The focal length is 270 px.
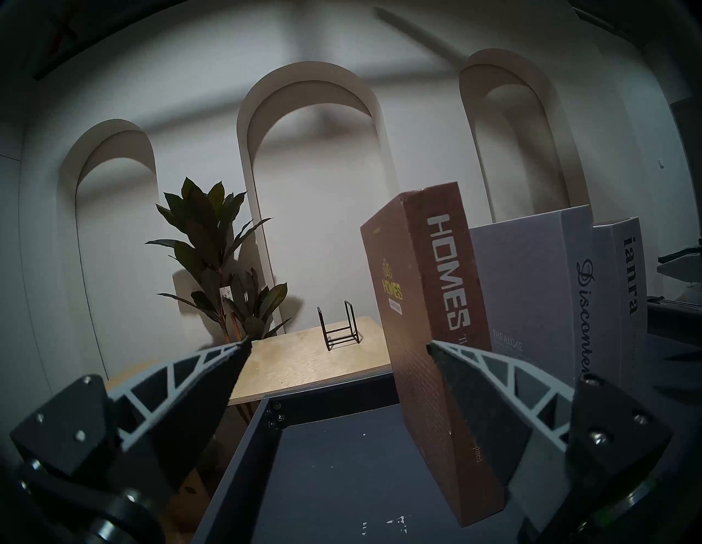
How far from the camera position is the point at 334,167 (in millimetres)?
1573

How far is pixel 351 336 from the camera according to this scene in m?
0.98

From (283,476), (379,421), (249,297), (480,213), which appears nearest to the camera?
(283,476)

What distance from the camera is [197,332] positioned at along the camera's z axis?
4.476ft

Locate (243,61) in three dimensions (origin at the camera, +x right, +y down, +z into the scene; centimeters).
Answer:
(-58.3, -119.3, 134.7)

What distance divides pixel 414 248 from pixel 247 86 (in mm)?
1661

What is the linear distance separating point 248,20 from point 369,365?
2.00 m

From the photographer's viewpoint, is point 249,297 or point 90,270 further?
point 90,270

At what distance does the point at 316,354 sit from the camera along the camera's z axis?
915mm

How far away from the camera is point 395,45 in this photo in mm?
1394

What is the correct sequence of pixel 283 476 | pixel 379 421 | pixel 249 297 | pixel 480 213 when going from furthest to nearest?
pixel 480 213 > pixel 249 297 > pixel 379 421 > pixel 283 476

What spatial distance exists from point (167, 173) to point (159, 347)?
1042 millimetres

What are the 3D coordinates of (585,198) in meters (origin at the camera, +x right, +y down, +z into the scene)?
(1.577, -0.471, 1.500)

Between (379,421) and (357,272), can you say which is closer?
(379,421)

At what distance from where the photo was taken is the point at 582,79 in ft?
4.83

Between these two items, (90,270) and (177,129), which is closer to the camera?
(177,129)

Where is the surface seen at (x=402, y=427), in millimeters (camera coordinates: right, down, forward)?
(75, 207, 334)

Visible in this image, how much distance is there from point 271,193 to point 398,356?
4.856ft

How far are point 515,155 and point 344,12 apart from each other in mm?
1421

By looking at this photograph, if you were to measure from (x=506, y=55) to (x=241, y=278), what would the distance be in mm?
2197

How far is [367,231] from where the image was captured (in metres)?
0.29

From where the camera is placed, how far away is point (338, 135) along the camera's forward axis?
1569 mm

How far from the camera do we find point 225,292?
123.6 cm
